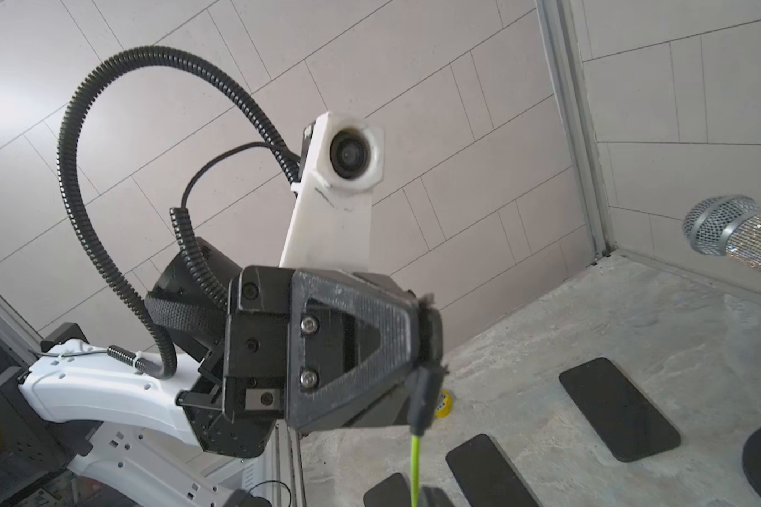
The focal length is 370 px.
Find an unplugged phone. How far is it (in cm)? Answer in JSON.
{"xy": [628, 422], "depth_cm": 46.8}
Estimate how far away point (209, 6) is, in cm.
54.8
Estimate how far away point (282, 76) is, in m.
0.59
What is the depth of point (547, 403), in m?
0.55
